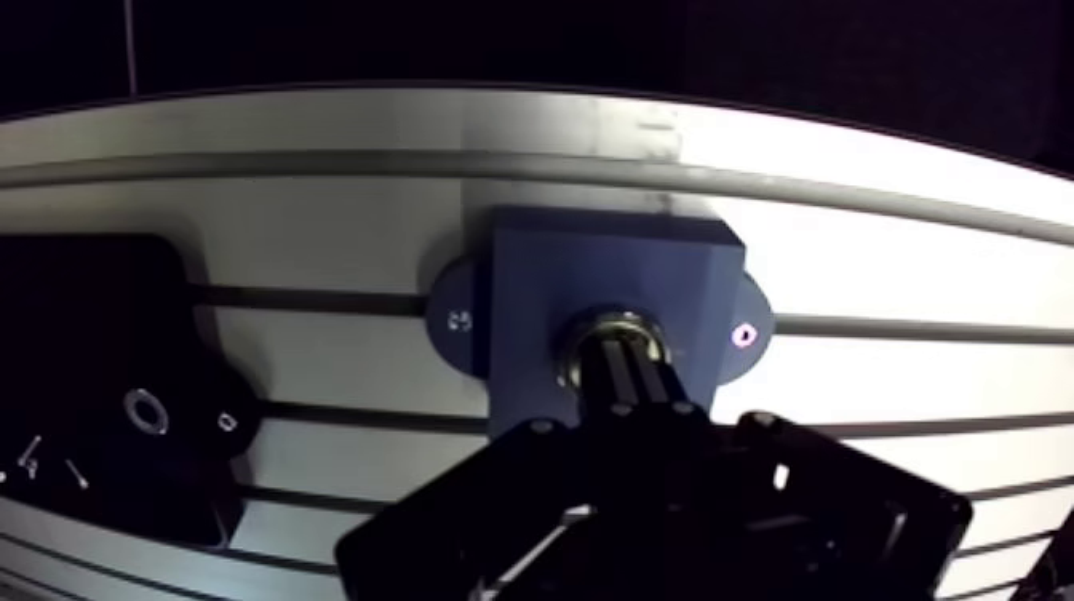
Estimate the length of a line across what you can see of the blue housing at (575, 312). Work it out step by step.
Physical span: about 11.2 cm
Endpoints: (428, 331), (759, 289)
Apparent span = sqrt((759 - 428)^2 + (331 - 289)^2) = 334 px
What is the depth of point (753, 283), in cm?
19.5
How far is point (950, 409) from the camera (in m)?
0.225
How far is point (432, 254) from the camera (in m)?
0.201
